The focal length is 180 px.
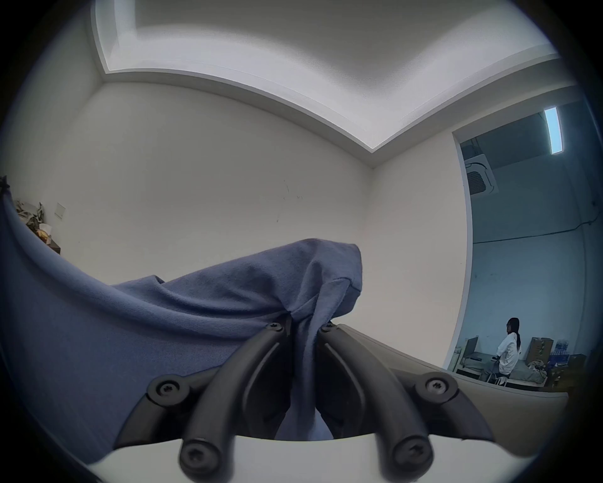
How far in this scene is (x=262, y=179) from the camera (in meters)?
1.128

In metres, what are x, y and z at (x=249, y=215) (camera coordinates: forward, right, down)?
(1.080, -0.321, -0.167)

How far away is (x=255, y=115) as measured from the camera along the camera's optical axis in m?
1.147

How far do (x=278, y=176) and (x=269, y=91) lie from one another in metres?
0.779

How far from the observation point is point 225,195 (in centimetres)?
103.0

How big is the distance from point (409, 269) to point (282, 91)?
1.635 m

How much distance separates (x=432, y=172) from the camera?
0.882m

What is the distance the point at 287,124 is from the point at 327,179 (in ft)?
1.831

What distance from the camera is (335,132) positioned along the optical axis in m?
1.254

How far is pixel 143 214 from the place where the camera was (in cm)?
82.1

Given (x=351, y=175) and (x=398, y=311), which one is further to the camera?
(x=351, y=175)

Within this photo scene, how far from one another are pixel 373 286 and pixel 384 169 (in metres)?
0.986

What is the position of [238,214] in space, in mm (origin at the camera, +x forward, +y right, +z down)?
(1053, -387, -167)

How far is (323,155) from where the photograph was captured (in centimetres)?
133.2

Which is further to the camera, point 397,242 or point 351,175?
point 351,175

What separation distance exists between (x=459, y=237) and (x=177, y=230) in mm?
1523

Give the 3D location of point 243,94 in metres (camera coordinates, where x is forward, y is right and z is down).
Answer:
(1.028, -0.446, -1.139)

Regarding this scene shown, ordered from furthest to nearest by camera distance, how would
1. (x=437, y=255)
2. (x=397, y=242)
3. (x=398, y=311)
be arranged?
(x=397, y=242) → (x=398, y=311) → (x=437, y=255)

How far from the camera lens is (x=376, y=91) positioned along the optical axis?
103.2 centimetres

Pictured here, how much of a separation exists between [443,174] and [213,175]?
1431 millimetres

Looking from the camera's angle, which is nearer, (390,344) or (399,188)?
(390,344)

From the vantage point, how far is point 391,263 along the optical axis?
3.335ft

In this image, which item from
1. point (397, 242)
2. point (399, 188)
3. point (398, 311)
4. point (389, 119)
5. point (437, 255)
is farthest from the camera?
point (389, 119)
